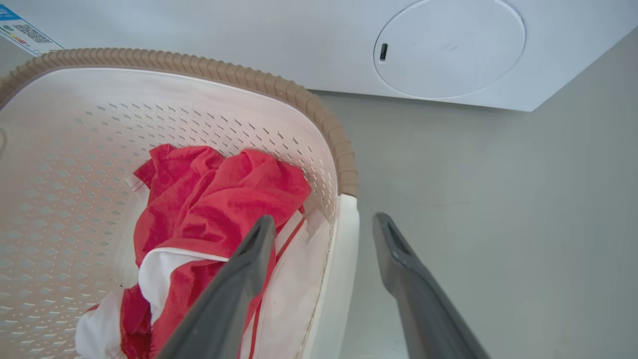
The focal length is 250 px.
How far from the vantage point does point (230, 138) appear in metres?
0.208

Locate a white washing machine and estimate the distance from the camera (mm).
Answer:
(448,50), 170 mm

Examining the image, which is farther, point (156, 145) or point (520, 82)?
point (156, 145)

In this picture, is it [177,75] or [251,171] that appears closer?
[177,75]

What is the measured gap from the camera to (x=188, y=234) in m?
0.168

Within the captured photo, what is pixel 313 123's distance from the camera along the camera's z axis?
0.424 feet

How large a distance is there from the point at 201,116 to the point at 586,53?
26.9cm

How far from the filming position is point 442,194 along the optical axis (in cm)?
23.7

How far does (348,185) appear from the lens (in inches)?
4.15

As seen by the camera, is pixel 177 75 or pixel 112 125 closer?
pixel 177 75

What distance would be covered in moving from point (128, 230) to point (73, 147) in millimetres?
106

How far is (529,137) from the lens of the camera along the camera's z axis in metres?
0.233

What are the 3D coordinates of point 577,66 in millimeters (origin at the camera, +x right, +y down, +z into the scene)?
(174, -77, 154)

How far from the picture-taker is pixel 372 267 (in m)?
0.228

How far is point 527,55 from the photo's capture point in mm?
157

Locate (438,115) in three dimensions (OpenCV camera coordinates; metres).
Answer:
(0.125, -0.068, 0.254)

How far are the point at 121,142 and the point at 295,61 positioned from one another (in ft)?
0.639

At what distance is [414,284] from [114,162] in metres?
0.308
